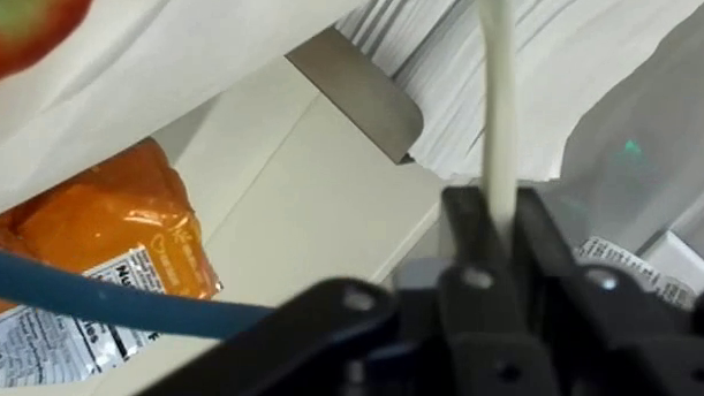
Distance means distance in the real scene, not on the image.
Euclidean distance point [425, 306] to point [697, 283]	0.372 m
point-to-point distance point [199, 18]–the white spoon at [501, 42]	0.131 m
camera depth of the white spoon at [501, 42]	0.151 m
Distance (point [502, 296], point [580, 394])	0.018 m
distance camera to point [580, 394]	0.126 m
camera-to-point [265, 149] distance	0.521 m
est. distance point [265, 149] to point [476, 59]	0.230 m
